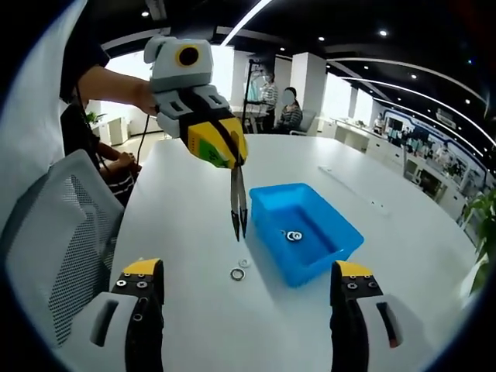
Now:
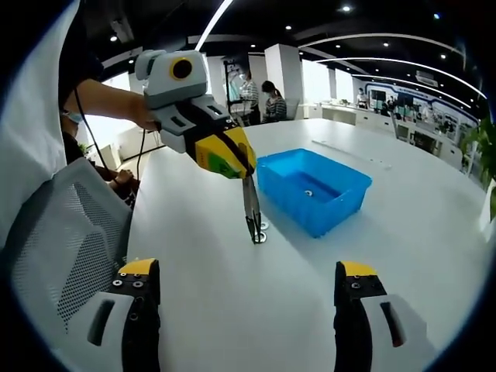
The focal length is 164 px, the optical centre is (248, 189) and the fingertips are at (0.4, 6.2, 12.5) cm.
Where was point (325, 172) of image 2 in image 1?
[321, 216]
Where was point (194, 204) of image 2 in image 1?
[186, 206]
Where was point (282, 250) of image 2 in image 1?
[256, 292]
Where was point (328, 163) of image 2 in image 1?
[326, 207]
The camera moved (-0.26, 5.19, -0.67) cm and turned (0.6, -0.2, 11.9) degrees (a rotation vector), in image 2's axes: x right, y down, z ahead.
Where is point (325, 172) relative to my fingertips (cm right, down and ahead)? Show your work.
Match in image 1: (321, 216)
Lens distortion: too large to triangulate
Depth ≈ 27.3 cm
Right of the camera ≈ 13.9 cm
Down from the camera ≈ -3.1 cm
Offset = (right, down, depth) − fingertips = (13.9, -3.1, 27.3) − (0.4, 6.2, 12.5) = (13.5, -9.3, 14.8) cm
Between the fingers? no
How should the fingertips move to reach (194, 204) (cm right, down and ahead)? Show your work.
Match in image 1: (186, 206)
Lens distortion: too large to triangulate
Depth ≈ 27.5 cm
Right of the camera ≈ -9.4 cm
Down from the camera ≈ 2.6 cm
Offset = (right, down, depth) − fingertips = (-9.4, 2.6, 27.5) − (0.4, 6.2, 12.5) = (-9.8, -3.6, 15.0) cm
Between the fingers? no
